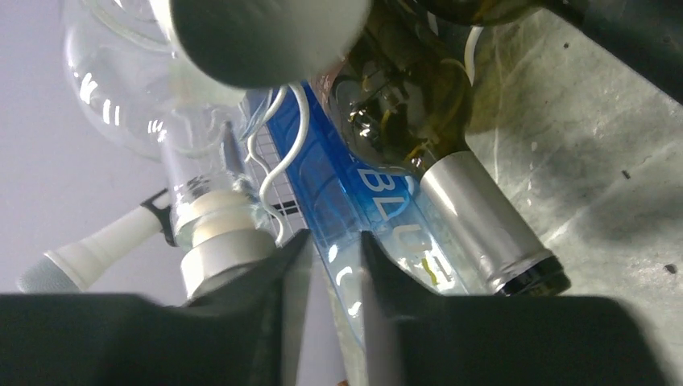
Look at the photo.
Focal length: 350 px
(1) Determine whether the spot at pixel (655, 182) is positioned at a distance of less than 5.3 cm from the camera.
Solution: no
